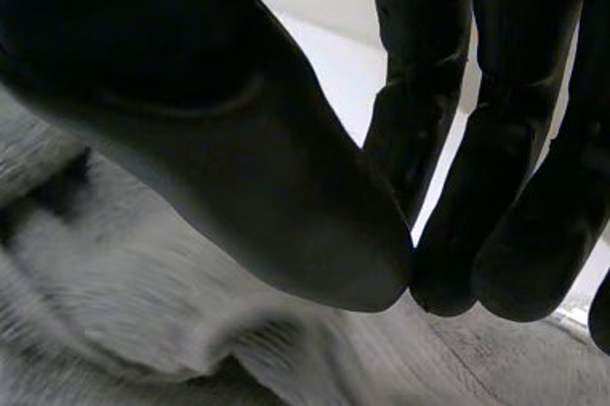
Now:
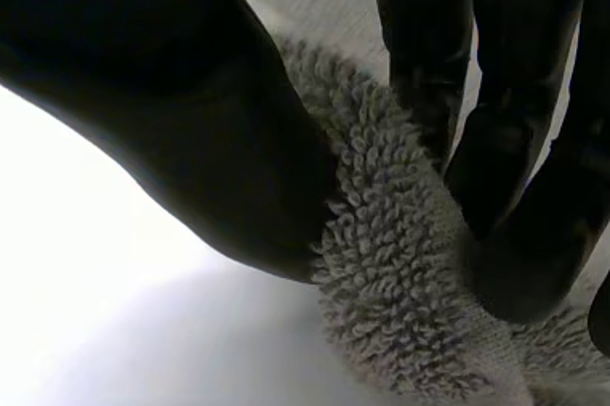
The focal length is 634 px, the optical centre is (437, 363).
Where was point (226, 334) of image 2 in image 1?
out of view
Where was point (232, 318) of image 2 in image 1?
out of view
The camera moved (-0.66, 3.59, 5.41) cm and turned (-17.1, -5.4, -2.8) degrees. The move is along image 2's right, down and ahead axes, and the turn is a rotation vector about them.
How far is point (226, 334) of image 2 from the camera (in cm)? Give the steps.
Match in image 1: out of view, so can't triangulate
Estimated depth ≈ 15.2 cm
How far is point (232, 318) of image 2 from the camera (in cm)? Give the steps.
Match in image 1: out of view, so can't triangulate
Estimated depth ≈ 15.5 cm
